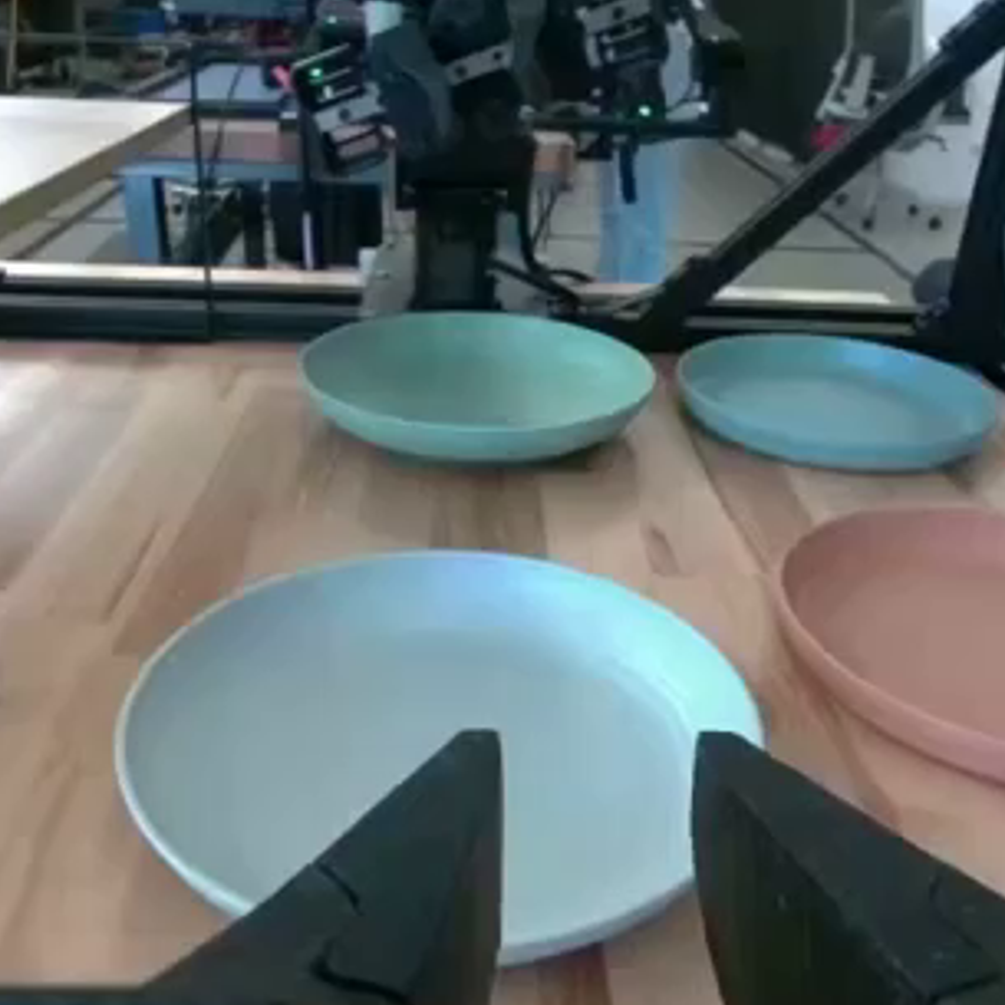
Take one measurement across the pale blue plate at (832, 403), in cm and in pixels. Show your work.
Real size ≈ 18.0 cm
Opposite edges: (684, 381), (994, 425)
Size in pixels = sqrt((994 - 684)^2 + (425 - 381)^2) = 313 px
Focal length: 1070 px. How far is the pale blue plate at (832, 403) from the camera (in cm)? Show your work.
Distance = focal length * real size / size in pixels = 1070 * 18.0 / 313 = 61.5 cm
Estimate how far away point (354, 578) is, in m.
0.409
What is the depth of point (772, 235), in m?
0.707
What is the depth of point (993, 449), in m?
0.619
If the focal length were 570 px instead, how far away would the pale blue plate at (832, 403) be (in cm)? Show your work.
Distance = focal length * real size / size in pixels = 570 * 18.0 / 313 = 32.8 cm
